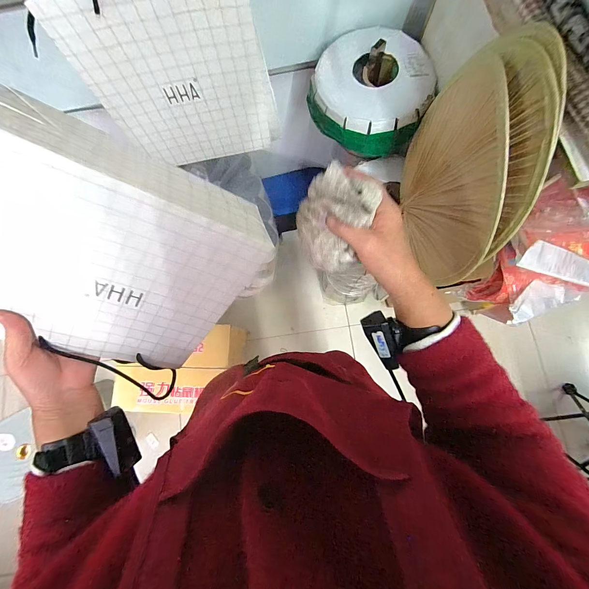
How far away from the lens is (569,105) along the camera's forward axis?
364 mm

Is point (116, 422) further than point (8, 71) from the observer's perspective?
No

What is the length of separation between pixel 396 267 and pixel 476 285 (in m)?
0.418

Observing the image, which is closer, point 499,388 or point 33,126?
point 33,126

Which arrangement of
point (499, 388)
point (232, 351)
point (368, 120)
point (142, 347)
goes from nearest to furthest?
point (499, 388) < point (142, 347) < point (368, 120) < point (232, 351)

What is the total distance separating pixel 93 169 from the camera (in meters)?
0.191

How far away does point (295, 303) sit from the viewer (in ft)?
4.294

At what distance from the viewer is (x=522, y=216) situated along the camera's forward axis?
376 mm

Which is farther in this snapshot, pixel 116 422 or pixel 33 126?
pixel 116 422

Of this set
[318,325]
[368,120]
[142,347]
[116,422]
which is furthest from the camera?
[318,325]

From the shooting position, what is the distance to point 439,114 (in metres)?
0.501

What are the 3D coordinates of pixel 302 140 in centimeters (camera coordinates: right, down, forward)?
(2.9, -53.0, 98.0)

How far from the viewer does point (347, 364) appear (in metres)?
0.534

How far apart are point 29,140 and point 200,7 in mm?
269

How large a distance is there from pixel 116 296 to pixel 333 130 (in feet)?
1.801

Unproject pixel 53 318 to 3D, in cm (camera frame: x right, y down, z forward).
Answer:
(-25.9, 2.6, 30.6)

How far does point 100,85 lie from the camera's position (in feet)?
1.203

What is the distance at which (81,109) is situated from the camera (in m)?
0.628

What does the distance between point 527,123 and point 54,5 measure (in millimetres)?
532

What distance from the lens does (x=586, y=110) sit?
353 mm

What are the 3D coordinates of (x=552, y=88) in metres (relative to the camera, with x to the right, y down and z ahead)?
(0.285, -0.228, 0.314)

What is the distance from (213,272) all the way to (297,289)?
1.011 m

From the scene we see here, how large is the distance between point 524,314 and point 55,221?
698 millimetres
